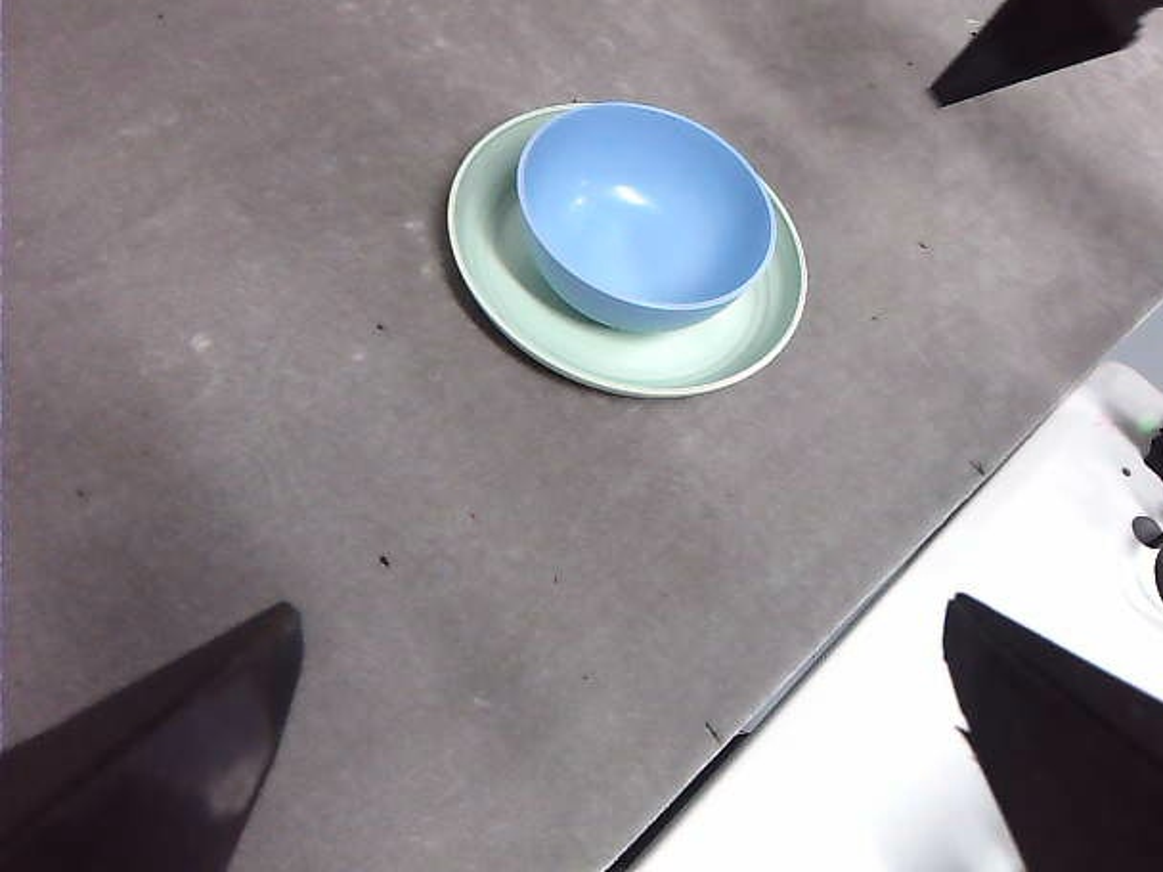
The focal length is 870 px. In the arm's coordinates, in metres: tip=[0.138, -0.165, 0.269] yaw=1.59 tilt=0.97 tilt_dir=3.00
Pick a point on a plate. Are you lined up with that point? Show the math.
Plate: at (702, 356)
Where the gripper would land if lowered straight down: (481, 860)
Error right in the picture ≈ 0.097 m
Error up in the picture ≈ 0.246 m
Picture right, in the arm's axes = (cos(yaw), sin(yaw)) = (cos(1.59), sin(1.59)) = (-0.019, 1.000)
Picture up, in the arm's axes = (-sin(yaw), cos(yaw)) = (-1.000, -0.019)
Move = error right · picture right + error up · picture up = 0.097 · (-0.019, 1.000) + 0.246 · (-1.000, -0.019) = (-0.248, 0.092) m
Goal = tip + move = (0.138, -0.165) + (-0.248, 0.092) = (-0.110, -0.073) m
Length of the move = √((-0.248)² + 0.092²) = 0.265 m
Lined up (within 0.02 m)? 0.265 ≥ 0.02, so no
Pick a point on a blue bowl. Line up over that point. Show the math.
Blue bowl: at (647, 213)
Where the gripper would land if lowered straight down: (481, 860)
Error right in the picture ≈ 0.063 m
Error up in the picture ≈ 0.337 m
Picture right, in the arm's axes = (cos(yaw), sin(yaw)) = (cos(1.59), sin(1.59)) = (-0.019, 1.000)
Picture up, in the arm's axes = (-sin(yaw), cos(yaw)) = (-1.000, -0.019)
Move = error right · picture right + error up · picture up = 0.063 · (-0.019, 1.000) + 0.337 · (-1.000, -0.019) = (-0.338, 0.057) m
Goal = tip + move = (0.138, -0.165) + (-0.338, 0.057) = (-0.200, -0.108) m
Length of the move = √((-0.338)² + 0.057²) = 0.343 m
Lined up already (within 0.02 m)? 0.343 ≥ 0.02, so no
